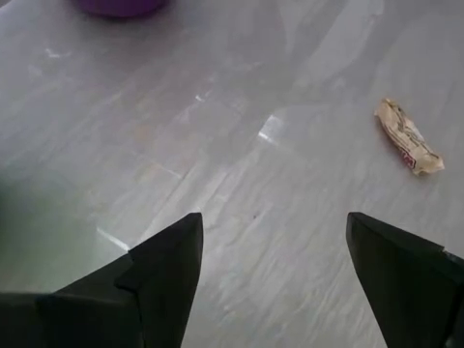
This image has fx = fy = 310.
Question: How far ahead of the fingertips, along the gripper's axis, is the tan candy located at (424,162) (cm)? Use a full sentence.
Answer: Moving straight along its axis, the tool tip reaches the level of the tan candy located at (424,162) after 16.2 centimetres.

Question: lateral delta fingertips to the tan candy located at (424,162)
(Unit: cm) Use a full sentence.
Answer: Seen from the wrist camera, the tan candy located at (424,162) is offset from the fingertips by 14.4 centimetres right.

